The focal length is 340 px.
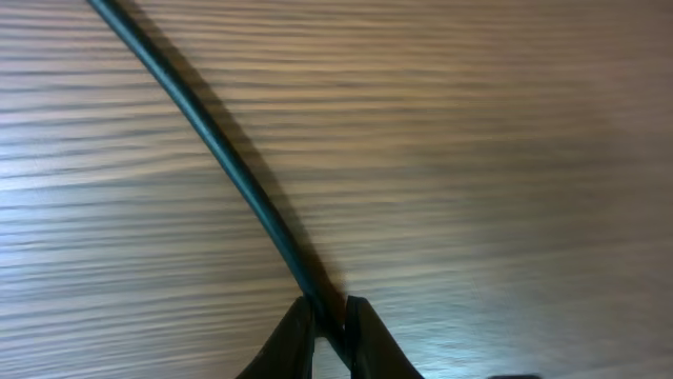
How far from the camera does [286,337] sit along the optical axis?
0.224ft

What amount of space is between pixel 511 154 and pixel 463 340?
63 millimetres

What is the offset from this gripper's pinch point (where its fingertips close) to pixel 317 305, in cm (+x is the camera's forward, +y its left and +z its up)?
(0.1, 0.4, 0.2)

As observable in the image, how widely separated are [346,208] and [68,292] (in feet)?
0.246

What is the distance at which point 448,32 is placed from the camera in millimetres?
107

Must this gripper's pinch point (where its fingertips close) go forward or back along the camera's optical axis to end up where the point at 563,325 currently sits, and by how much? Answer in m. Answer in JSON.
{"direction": "forward", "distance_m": 0.024}

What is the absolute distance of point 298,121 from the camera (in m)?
0.097

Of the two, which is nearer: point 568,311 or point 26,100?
point 26,100

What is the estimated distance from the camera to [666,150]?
0.128 metres

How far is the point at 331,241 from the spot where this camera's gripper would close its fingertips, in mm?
20

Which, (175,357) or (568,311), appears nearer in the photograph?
(175,357)

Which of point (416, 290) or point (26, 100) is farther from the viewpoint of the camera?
point (416, 290)

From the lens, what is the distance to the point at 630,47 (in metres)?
0.123

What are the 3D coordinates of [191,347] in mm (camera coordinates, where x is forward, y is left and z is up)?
(92, 38, -43)

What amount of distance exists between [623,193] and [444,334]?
0.279 feet

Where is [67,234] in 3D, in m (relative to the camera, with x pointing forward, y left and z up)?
(0.085, 0.066, -0.011)

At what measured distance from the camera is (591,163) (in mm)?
120

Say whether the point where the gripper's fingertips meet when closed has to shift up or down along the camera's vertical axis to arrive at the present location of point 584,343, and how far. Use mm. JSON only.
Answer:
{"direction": "down", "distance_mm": 21}

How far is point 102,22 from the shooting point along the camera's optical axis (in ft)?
0.281

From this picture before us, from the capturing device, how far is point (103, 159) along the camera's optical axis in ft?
0.283

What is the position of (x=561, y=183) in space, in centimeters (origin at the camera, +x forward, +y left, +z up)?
(11.7, -7.9, 0.2)

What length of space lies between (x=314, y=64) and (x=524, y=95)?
71 mm

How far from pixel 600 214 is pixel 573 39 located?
6.3cm

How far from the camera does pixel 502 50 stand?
111 millimetres

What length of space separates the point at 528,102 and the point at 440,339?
0.083 metres
